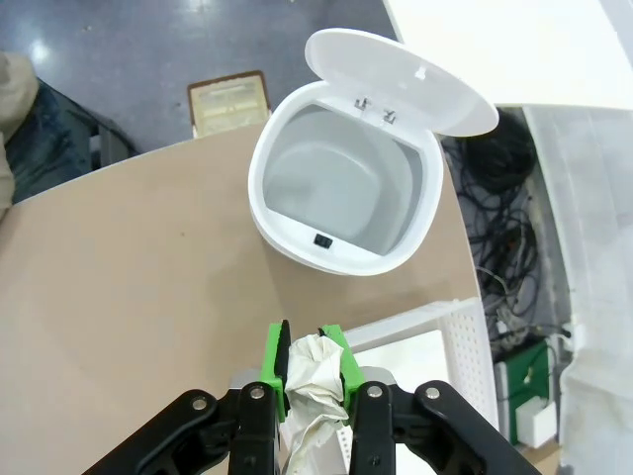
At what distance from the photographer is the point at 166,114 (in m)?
1.195

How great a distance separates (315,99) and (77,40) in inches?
62.71

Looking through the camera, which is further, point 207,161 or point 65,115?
point 65,115

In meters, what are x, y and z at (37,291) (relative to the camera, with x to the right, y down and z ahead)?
(-0.322, 0.050, 0.322)

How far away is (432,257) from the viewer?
386 millimetres

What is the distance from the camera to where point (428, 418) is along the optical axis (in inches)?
3.55

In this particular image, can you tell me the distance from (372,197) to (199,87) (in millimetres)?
911

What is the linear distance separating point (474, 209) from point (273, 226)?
1.300 meters

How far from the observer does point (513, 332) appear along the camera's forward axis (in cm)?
134.7

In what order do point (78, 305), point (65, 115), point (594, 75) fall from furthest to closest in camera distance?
1. point (65, 115)
2. point (594, 75)
3. point (78, 305)

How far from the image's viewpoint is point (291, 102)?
234 mm

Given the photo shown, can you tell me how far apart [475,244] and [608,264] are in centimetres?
58.5

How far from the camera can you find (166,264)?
0.347 metres

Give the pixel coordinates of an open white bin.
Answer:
[298,238]

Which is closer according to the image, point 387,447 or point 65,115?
point 387,447

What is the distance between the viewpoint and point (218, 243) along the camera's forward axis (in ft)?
1.164

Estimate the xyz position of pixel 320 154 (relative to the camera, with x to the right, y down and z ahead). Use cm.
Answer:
(0.3, -9.3, 35.2)

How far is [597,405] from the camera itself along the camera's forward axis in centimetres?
109.7
